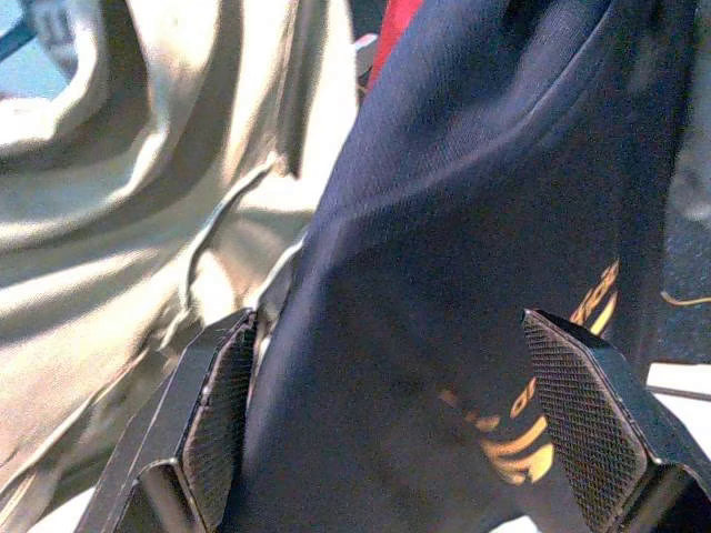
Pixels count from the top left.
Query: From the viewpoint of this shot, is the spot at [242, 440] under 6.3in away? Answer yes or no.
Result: yes
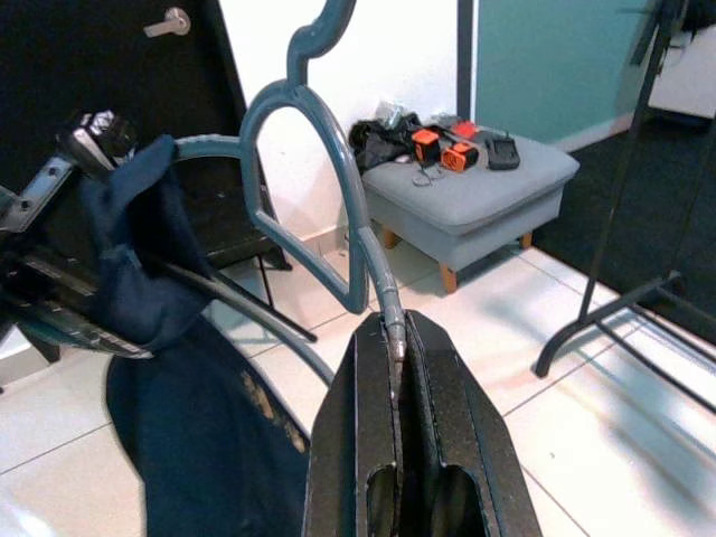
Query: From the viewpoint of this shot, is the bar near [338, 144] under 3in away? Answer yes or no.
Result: no
